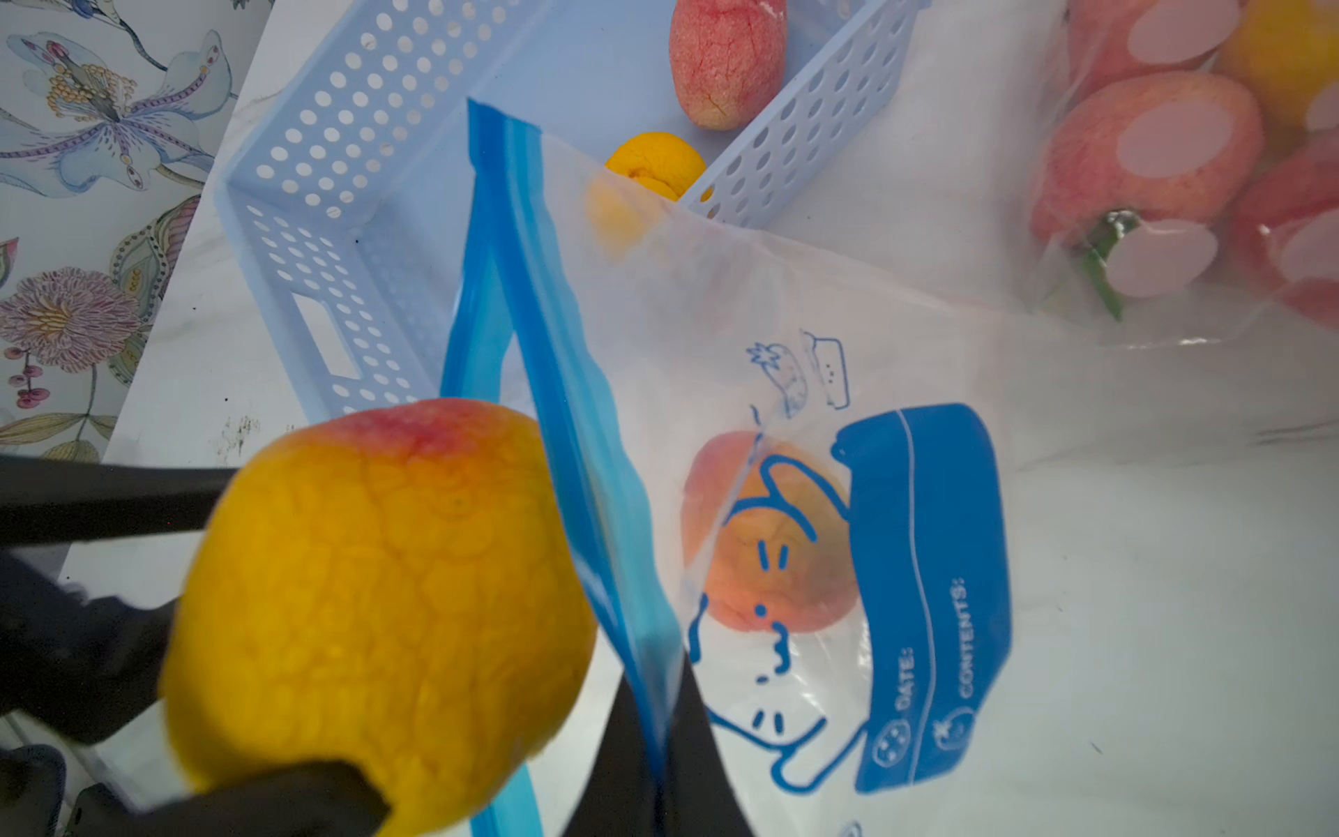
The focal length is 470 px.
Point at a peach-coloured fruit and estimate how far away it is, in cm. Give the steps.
Pixel: (727, 36)
Edges: (671, 65), (784, 65)
Apparent size = 784 - 671 = 113 px
Actual size ≈ 5.6 cm
Depth = focal length * actual size / apparent size = 470 * 5.6 / 113 = 23.3 cm
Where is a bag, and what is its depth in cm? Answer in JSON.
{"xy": [1183, 190], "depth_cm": 15.0}
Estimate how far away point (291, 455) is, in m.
0.070
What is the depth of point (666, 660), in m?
0.076
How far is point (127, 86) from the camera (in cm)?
43.0
